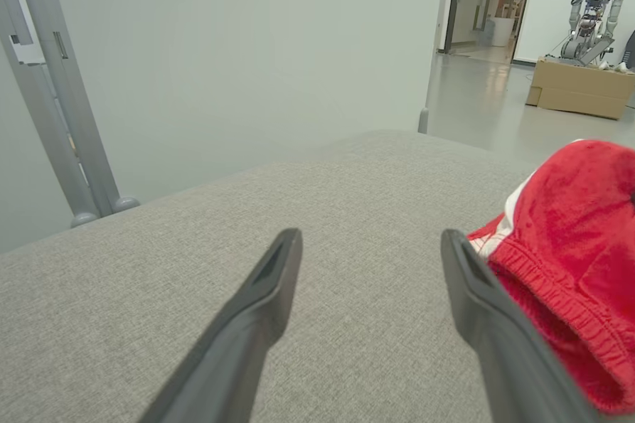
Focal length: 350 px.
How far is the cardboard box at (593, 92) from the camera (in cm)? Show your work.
Actual span ≈ 76.9 cm
Edges: (532, 80), (629, 99)
Span in the image = √((629 - 532)² + (99 - 80)²) = 99 px
Distance from the camera = focal length × actual span / span in the image = 350 × 76.9 / 99 = 271.9 cm
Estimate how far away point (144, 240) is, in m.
0.283
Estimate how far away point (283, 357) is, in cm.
19.6
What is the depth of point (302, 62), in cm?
77.6
